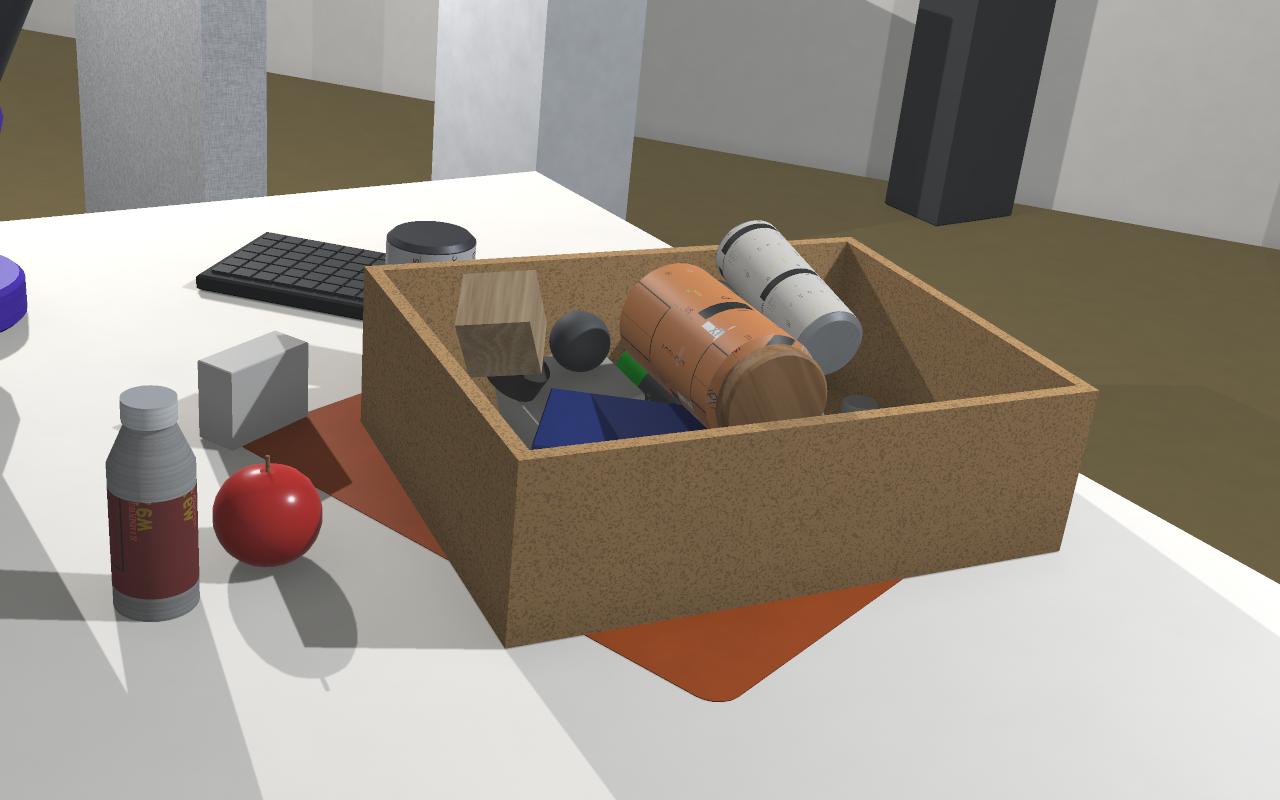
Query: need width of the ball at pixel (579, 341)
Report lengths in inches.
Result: 1.7 inches
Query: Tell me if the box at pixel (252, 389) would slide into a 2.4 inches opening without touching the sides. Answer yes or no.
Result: No
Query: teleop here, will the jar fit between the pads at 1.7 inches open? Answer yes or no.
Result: No
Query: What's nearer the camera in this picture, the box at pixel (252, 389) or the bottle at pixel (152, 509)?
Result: The bottle
